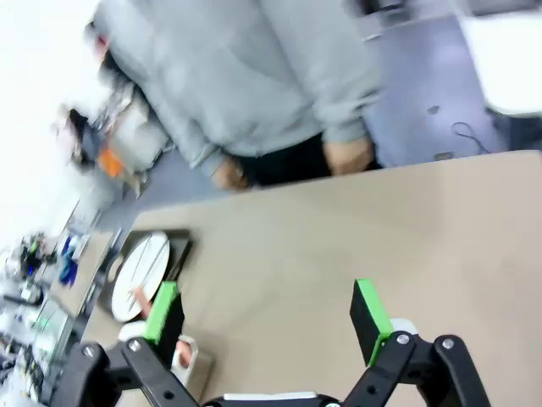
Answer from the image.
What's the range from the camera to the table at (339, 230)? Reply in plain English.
Roughly 0.497 m from the viewpoint.
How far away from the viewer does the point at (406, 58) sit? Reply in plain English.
The point at (406, 58) sits about 2.081 m away.
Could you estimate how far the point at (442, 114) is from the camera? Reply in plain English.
About 1.552 m from the camera.
